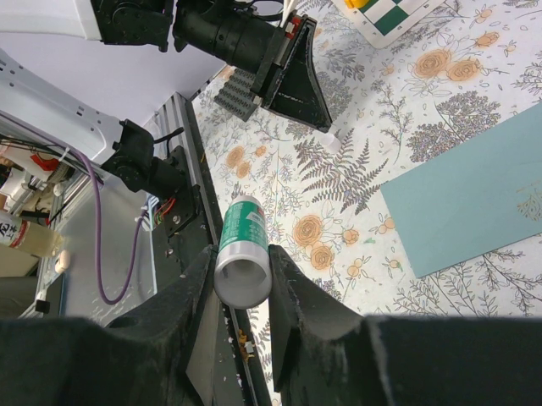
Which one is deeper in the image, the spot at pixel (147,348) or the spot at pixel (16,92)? spot at pixel (16,92)
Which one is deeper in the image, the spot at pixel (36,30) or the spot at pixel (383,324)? spot at pixel (36,30)
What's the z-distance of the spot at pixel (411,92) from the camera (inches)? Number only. 17.0
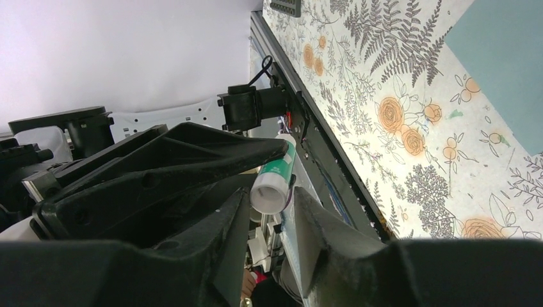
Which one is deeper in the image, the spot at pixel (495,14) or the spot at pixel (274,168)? spot at pixel (495,14)
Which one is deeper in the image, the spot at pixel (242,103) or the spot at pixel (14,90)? spot at pixel (14,90)
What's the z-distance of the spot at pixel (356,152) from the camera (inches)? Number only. 15.2
